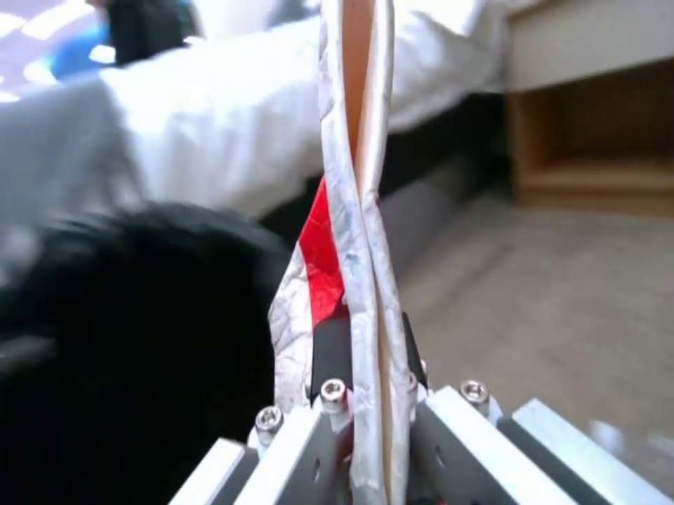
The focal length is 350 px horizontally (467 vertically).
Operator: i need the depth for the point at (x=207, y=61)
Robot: roughly 61.5 cm
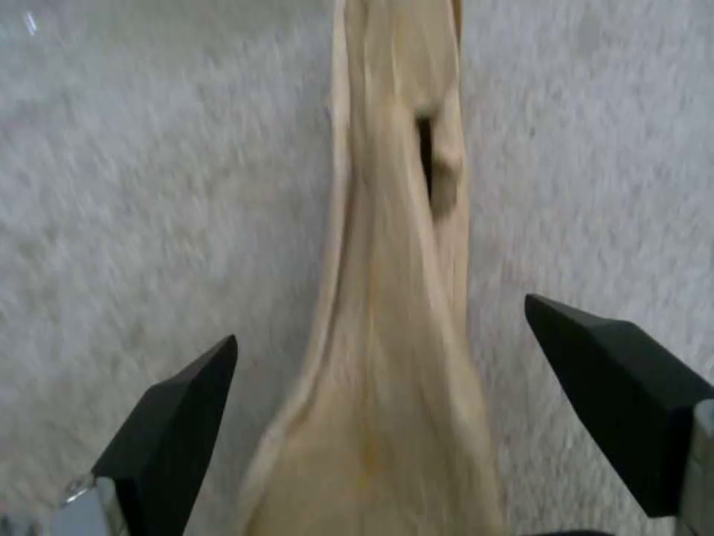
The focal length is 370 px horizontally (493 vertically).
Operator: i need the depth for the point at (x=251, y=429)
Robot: roughly 13.3 cm
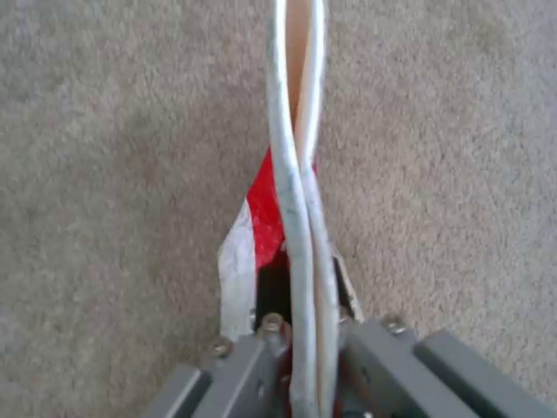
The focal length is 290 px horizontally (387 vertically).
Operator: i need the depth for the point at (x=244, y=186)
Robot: roughly 14.1 cm
